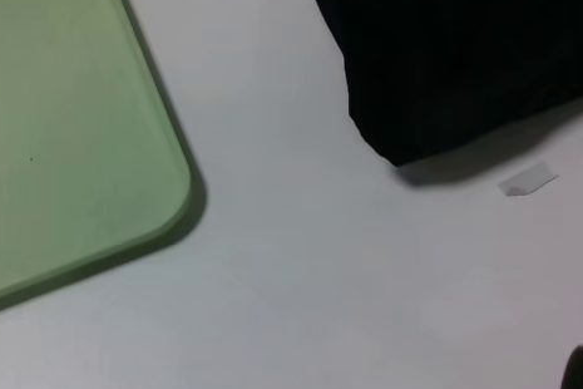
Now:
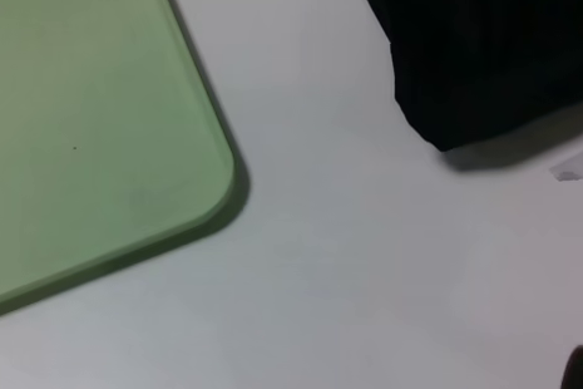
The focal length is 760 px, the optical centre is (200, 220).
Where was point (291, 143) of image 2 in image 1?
[250, 156]
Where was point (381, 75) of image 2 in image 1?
[338, 90]
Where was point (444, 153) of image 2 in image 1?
[398, 168]
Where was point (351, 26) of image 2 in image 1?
[309, 42]
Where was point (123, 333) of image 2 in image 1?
[80, 344]
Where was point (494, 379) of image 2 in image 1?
out of view
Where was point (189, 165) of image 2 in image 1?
[149, 176]
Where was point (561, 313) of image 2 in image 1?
[509, 324]
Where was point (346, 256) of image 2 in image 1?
[303, 268]
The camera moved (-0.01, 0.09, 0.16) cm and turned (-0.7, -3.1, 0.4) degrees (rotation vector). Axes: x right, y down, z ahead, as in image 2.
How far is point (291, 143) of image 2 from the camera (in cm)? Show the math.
In image 1: (250, 156)
Lens distortion: small
Without the rotation = (250, 156) rotated by (0.7, 3.1, -0.4) degrees = (291, 146)
Shift in y = 146 − 143 = 3 px, too small to triangulate
Depth by eye ≈ 41.2 cm
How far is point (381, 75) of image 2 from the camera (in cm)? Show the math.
In image 1: (338, 90)
Lens distortion: small
Without the rotation = (338, 90) rotated by (0.7, 3.1, -0.4) degrees = (380, 78)
Shift in y = 78 − 75 = 3 px, too small to triangulate
Depth by eye ≈ 42.1 cm
